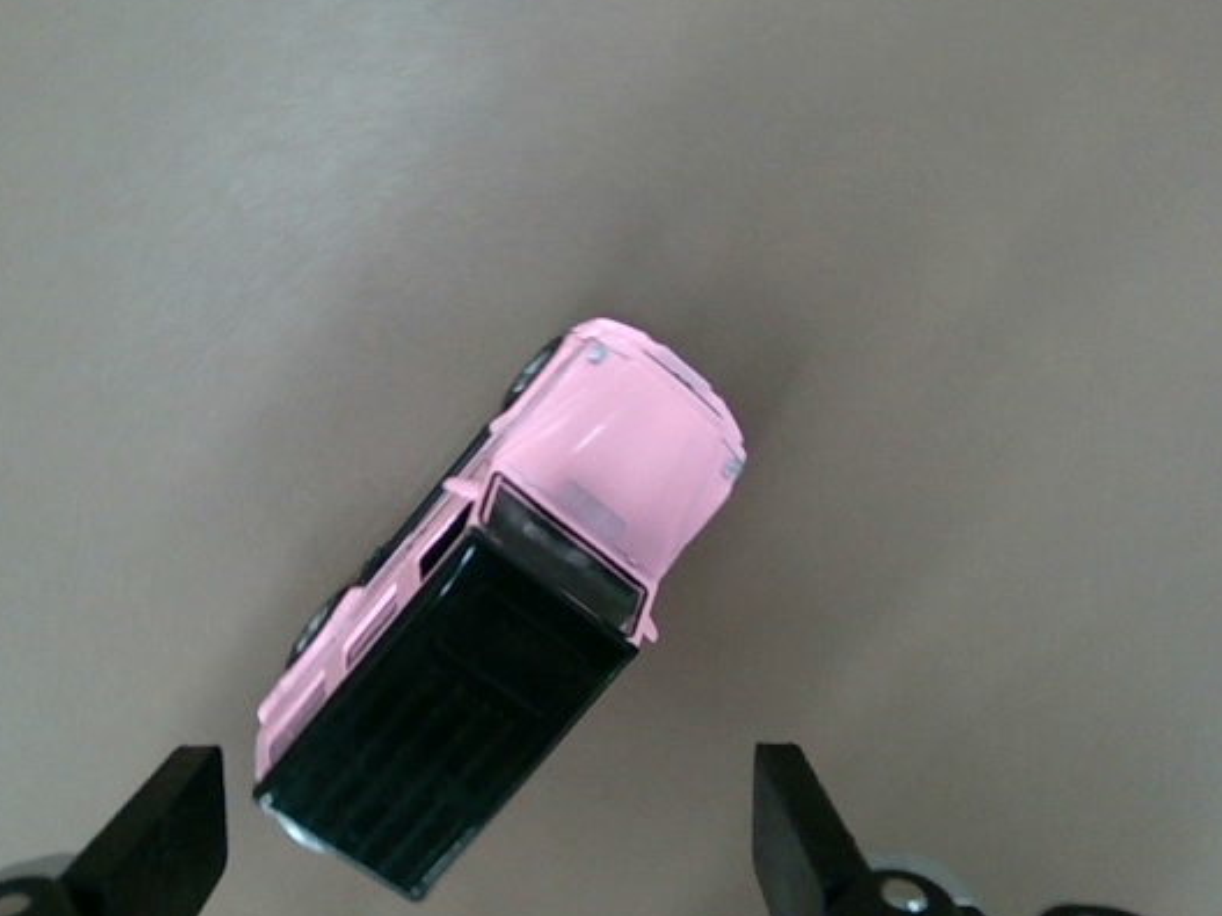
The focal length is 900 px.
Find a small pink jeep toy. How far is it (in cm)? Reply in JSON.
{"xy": [434, 682], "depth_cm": 17.5}
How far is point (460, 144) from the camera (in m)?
0.20
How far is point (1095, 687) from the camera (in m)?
0.25
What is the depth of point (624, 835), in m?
0.24
